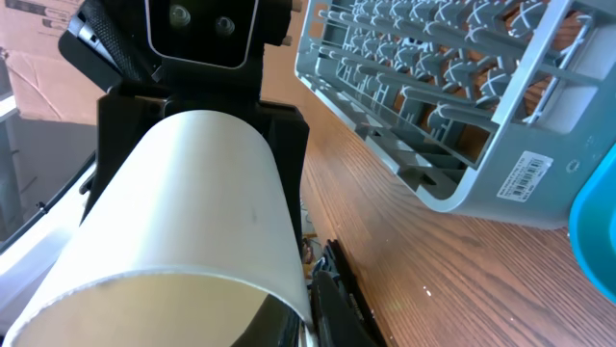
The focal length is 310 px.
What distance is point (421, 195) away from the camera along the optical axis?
0.230m

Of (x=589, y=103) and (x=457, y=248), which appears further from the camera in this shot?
(x=457, y=248)

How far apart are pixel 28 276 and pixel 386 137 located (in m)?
0.355

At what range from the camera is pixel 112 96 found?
0.142m

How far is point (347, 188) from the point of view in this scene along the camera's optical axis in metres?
0.570

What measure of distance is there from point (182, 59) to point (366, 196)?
400mm

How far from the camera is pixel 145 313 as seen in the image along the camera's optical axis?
0.113 m

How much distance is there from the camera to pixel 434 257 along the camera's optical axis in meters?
0.350

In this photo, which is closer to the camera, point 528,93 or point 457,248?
point 528,93

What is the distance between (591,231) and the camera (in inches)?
8.01

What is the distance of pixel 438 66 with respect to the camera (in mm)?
347

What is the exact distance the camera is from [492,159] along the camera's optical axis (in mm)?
181

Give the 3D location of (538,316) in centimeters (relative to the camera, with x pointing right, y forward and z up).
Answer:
(18.1, 24.0, -11.2)

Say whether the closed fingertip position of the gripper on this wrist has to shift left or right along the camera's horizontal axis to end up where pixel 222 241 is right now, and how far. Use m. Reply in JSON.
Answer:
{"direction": "left", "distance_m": 0.019}

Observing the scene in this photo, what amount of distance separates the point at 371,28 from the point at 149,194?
0.459 m

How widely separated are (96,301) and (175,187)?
50 mm

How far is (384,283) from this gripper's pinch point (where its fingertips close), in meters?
0.374

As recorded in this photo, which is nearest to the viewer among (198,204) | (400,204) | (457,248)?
(198,204)

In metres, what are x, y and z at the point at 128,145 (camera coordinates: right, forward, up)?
(-0.083, 0.147, 0.013)

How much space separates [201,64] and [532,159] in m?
0.196

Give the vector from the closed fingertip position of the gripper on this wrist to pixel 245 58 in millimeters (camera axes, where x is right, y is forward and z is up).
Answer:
(-29, 57, 90)

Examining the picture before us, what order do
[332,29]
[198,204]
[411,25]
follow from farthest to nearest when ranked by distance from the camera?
[332,29] > [411,25] > [198,204]

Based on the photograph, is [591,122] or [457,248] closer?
[591,122]

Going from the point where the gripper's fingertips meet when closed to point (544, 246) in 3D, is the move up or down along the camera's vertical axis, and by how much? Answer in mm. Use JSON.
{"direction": "down", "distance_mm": 23}

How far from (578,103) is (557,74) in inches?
1.15

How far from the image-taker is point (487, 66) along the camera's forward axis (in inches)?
11.57

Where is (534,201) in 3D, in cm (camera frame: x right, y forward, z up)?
(15.1, 20.5, -2.0)
